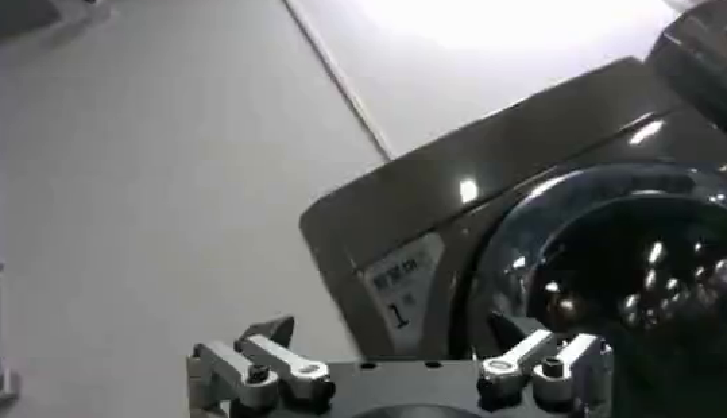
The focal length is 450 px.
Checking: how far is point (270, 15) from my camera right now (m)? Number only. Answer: 1.98
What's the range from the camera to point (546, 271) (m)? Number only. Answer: 0.58
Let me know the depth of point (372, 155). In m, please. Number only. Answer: 1.57
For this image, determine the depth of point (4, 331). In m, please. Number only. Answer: 1.39
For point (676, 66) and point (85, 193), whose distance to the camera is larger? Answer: point (85, 193)
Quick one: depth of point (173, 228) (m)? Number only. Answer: 1.50
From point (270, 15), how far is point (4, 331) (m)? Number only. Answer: 1.53
